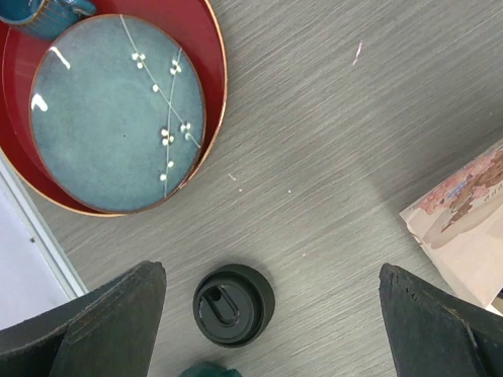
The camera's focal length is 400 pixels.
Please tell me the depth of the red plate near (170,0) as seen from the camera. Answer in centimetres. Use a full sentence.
The camera is separated from the red plate near (170,0) by 42.5 cm.

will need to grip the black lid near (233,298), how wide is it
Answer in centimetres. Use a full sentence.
The real width of the black lid near (233,298) is roughly 9.0 cm.

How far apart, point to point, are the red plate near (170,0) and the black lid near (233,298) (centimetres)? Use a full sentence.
A string stretched from the red plate near (170,0) to the black lid near (233,298) would measure 32.8 cm.

